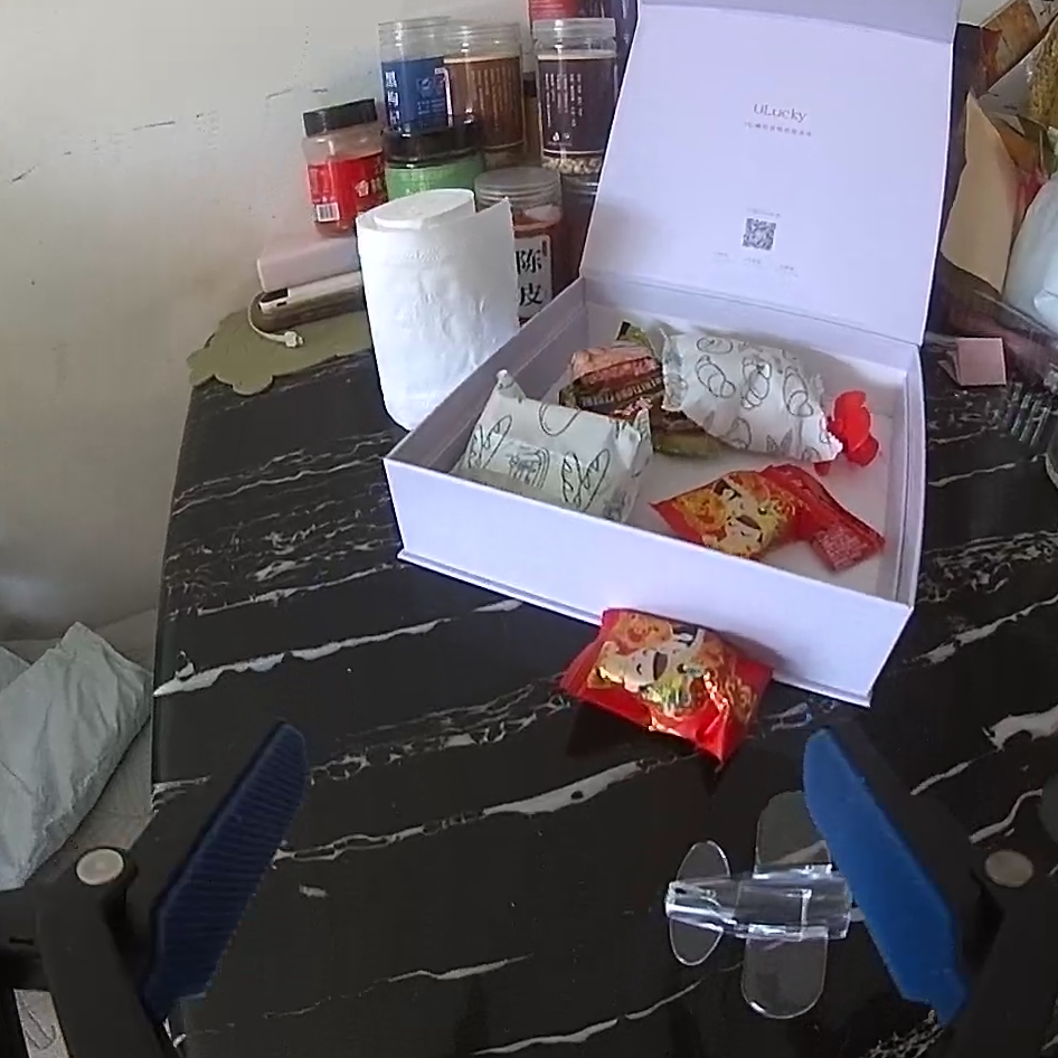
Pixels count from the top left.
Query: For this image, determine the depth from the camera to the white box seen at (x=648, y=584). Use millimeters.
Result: I'd say 267mm.
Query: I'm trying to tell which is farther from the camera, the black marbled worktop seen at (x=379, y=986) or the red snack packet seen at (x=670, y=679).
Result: The red snack packet, by depth.
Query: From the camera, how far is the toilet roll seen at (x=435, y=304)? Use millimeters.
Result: Looks like 351mm.
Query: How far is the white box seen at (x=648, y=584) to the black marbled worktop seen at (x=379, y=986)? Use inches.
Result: About 7in, straight-line.
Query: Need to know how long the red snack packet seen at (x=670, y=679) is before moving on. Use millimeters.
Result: Somewhere around 69mm.
